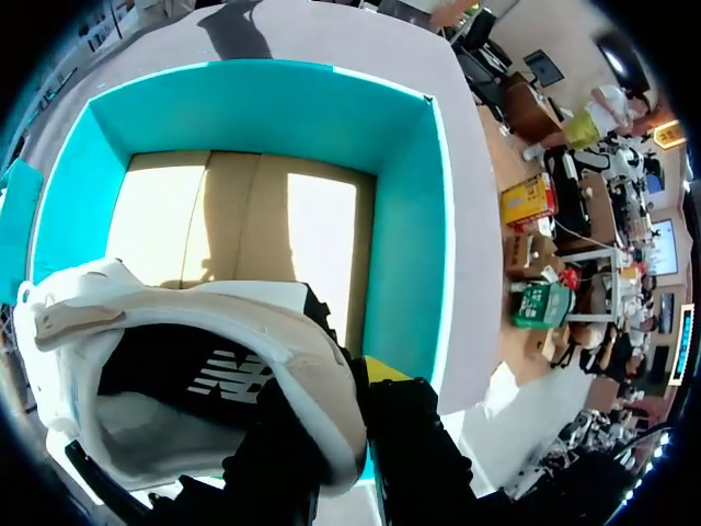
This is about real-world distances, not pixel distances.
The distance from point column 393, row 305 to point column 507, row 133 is 94.6 inches.
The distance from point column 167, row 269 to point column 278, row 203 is 6.0 inches.
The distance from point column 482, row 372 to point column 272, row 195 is 15.7 inches.
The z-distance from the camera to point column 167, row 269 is 8.0 inches.
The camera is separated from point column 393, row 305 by 7.7 inches.
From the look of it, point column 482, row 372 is 12.0 inches from the camera.
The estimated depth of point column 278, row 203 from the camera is 9.6 inches.
